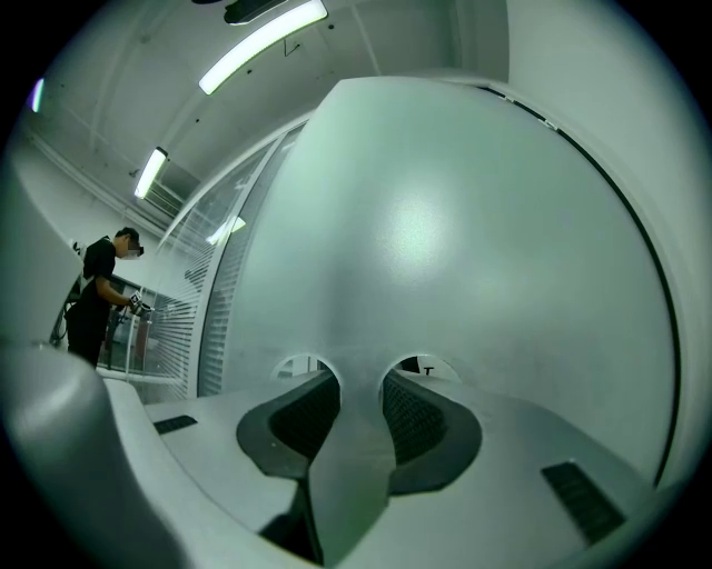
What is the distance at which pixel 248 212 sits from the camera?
526 mm

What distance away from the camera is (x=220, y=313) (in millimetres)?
375

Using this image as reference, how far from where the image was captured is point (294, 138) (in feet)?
2.40

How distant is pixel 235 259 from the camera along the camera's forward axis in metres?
0.44

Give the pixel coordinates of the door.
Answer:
(445, 233)
